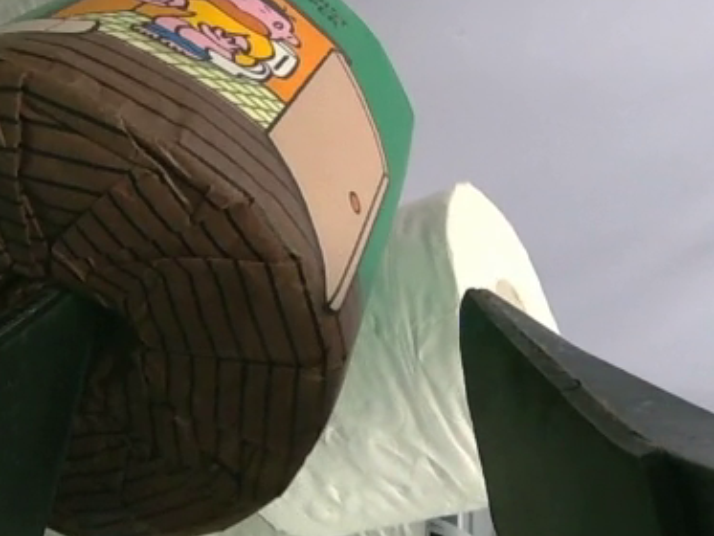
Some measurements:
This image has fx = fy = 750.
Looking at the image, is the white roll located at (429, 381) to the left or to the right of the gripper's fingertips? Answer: Right.
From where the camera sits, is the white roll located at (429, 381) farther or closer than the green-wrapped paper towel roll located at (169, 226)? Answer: Farther.
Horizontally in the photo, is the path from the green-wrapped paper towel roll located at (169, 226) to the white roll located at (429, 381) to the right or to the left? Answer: Right.
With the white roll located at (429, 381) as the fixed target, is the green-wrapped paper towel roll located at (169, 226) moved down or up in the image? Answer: Down.
